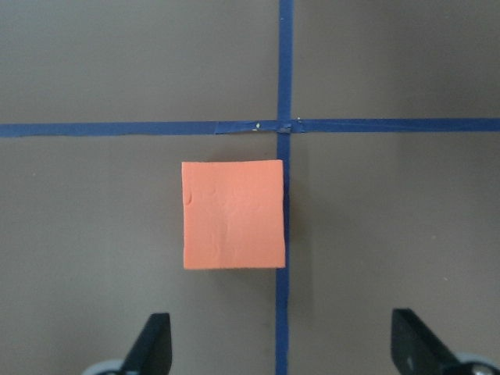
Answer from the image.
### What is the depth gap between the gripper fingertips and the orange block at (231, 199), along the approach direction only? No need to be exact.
6 cm

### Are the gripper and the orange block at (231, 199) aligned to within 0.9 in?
no

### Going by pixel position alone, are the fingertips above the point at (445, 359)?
yes

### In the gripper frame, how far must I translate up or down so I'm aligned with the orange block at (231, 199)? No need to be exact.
up: 4 cm

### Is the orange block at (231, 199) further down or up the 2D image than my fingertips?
up

